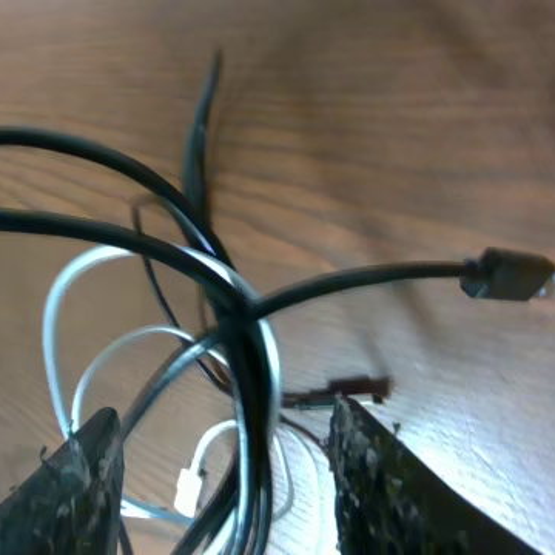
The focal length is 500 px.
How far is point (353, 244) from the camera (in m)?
0.250
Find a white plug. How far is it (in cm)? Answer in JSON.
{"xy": [190, 480], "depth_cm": 31.3}
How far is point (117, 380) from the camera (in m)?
0.353
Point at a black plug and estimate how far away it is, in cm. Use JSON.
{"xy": [515, 276], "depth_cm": 20.7}
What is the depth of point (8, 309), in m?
0.439
